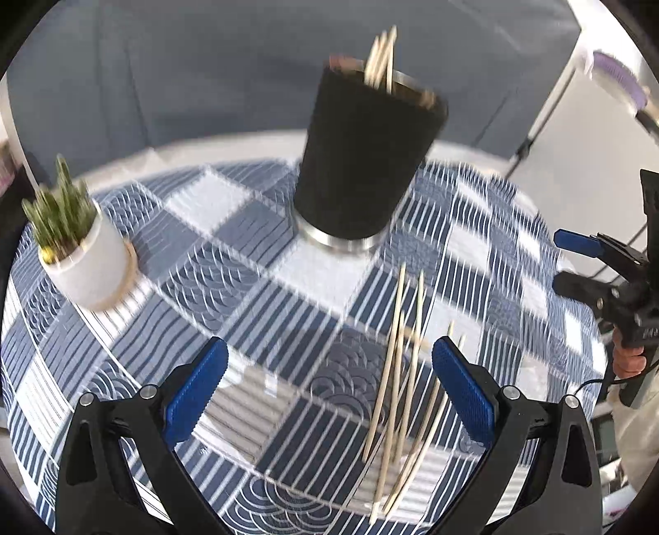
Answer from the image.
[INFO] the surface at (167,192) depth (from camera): 241 millimetres
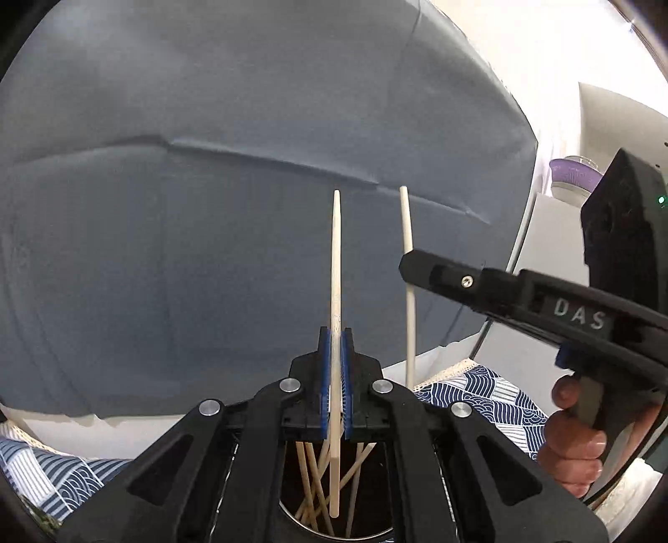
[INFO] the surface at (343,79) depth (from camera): 193 millimetres
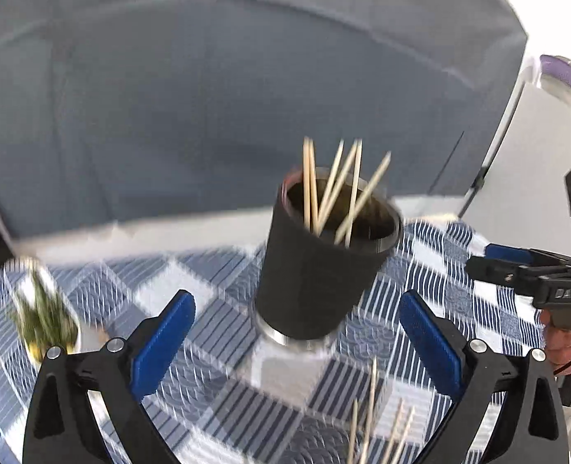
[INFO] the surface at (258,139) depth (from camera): 322 millimetres
